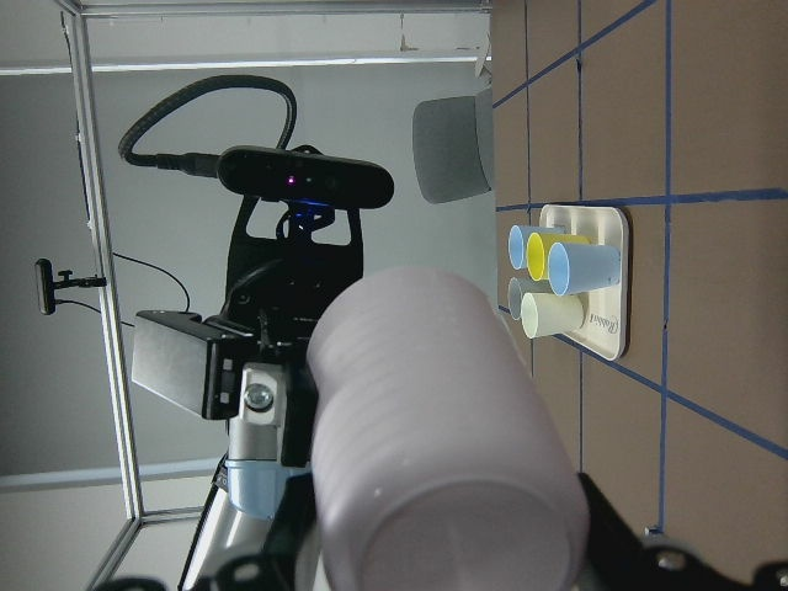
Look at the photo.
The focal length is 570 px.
Any idea how wide the cup @ (581, 267) is? (in millimetres)
Answer: 66 millimetres
What is the longest measurement of the cup @ (581, 267)? (in millimetres)
Answer: 96 millimetres
